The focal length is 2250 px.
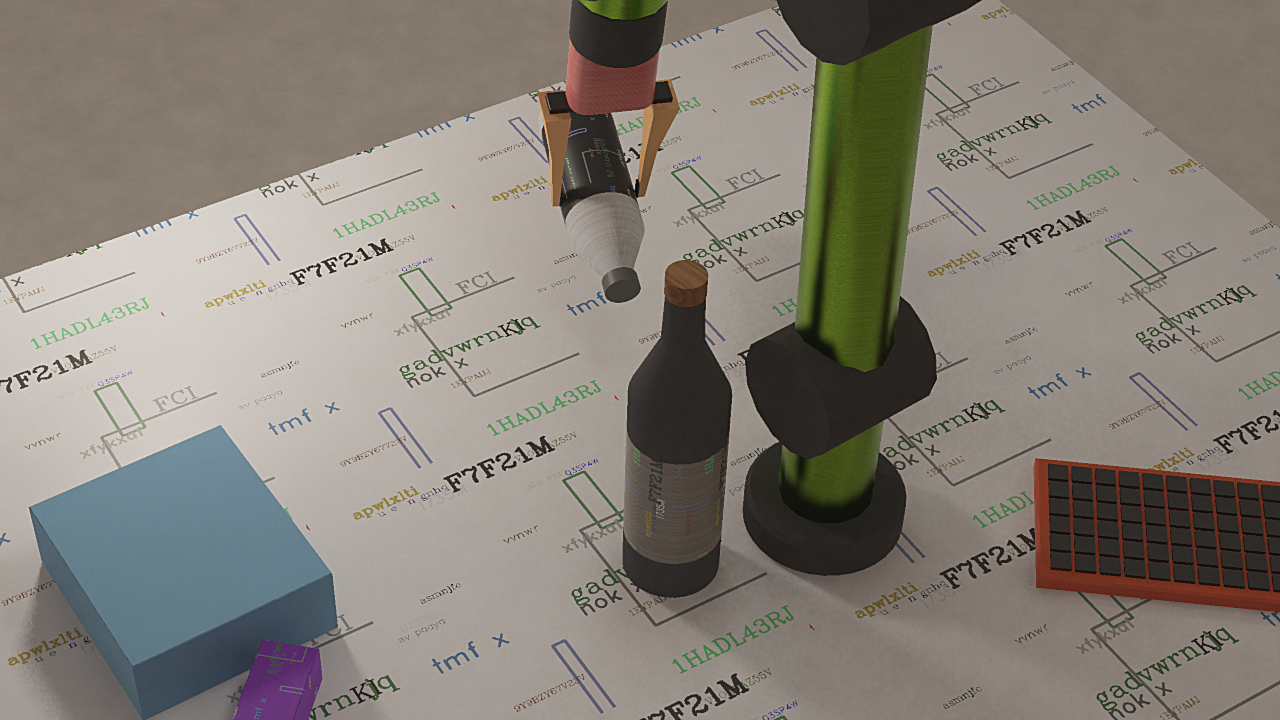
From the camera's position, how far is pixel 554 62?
3.398m

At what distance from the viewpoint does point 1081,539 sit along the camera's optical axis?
176.8 centimetres

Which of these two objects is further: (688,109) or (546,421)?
(688,109)

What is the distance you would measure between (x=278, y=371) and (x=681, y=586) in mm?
413

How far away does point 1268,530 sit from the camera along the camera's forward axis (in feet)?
5.839

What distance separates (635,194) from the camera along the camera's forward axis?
1887mm

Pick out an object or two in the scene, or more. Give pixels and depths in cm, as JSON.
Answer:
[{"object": "bottle", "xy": [601, 203], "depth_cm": 184.7}]

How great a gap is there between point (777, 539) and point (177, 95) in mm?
1836

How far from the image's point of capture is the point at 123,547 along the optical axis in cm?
167.4

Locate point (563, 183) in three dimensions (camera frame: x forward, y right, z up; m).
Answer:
(1.879, -0.064, 0.147)

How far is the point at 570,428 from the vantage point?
1.863 meters

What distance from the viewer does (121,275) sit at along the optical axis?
1.982 metres

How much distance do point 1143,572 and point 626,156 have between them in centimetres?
65.5

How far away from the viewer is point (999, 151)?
214.0cm

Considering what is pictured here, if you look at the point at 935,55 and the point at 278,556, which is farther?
the point at 935,55

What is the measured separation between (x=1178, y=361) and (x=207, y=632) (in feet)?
2.822

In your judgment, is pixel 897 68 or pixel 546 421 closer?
pixel 897 68

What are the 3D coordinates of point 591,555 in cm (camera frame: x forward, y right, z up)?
(176.4, -3.8, -15.3)
